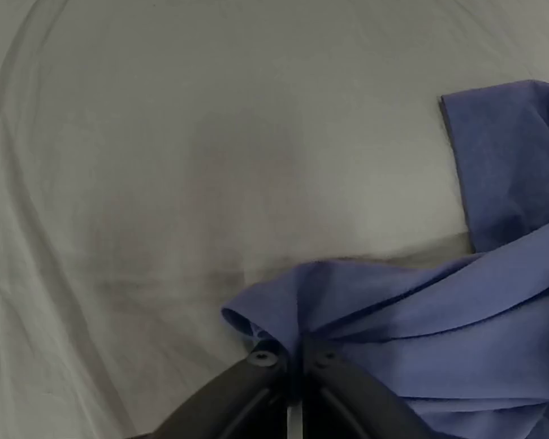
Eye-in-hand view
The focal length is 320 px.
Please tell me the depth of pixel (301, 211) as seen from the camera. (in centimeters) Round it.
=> roughly 12 cm
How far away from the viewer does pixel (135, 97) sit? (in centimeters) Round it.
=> roughly 13 cm
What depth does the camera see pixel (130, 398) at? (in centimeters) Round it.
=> roughly 9 cm
